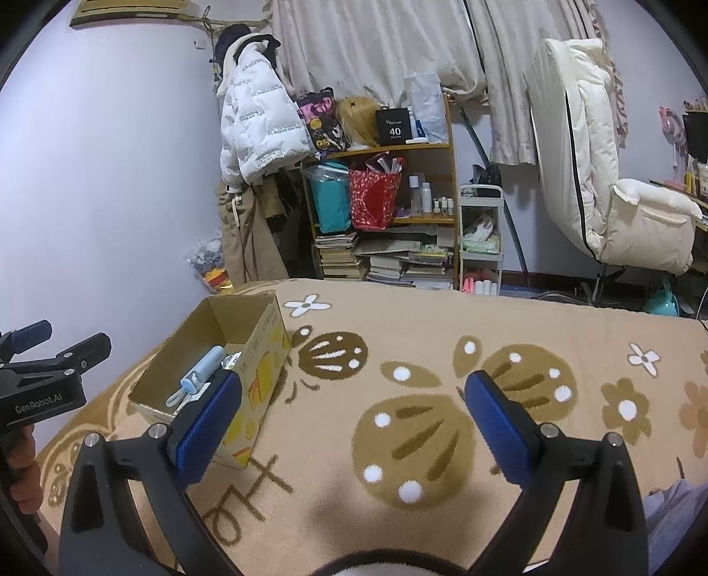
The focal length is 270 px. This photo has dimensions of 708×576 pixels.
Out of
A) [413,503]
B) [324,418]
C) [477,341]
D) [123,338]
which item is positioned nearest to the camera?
[413,503]

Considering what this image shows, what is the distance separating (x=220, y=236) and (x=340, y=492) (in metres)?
1.476

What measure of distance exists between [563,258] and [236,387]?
1606 millimetres

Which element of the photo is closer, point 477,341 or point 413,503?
point 413,503

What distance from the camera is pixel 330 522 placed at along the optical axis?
208 millimetres

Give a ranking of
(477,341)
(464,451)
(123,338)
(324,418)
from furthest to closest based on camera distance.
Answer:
(123,338)
(477,341)
(324,418)
(464,451)

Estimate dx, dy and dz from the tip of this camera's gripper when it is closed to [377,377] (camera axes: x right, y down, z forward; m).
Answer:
(0.036, 0.085, 0.259)

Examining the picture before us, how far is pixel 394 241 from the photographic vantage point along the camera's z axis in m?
1.271

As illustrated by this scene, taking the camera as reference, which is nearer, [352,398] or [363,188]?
[352,398]

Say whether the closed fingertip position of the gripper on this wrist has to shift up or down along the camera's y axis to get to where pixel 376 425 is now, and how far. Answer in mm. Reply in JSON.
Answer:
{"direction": "down", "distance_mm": 128}

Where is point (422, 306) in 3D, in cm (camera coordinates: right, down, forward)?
(14.0, 2.4, 53.7)

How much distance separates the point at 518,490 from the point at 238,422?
12.78 inches

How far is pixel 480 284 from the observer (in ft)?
3.860

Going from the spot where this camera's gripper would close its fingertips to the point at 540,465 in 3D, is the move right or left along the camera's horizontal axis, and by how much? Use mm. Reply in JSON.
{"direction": "right", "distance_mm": 51}

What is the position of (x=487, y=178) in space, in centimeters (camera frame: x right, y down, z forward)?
(53.0, -45.6, 91.1)

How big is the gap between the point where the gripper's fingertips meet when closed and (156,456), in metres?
0.096

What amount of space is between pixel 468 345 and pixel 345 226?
3.024ft

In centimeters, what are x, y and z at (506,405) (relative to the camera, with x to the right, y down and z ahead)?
(5.3, 3.8, 7.8)

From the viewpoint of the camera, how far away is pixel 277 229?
1.358m

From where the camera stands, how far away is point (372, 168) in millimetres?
1023

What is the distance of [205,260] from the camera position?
1237 millimetres

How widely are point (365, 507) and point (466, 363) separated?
25.7cm

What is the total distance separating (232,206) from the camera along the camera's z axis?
1153mm

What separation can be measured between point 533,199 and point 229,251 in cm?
155.0

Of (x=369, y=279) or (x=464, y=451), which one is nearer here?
(x=464, y=451)

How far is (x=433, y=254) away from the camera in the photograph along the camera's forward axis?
119.7 cm

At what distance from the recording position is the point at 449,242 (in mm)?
1183
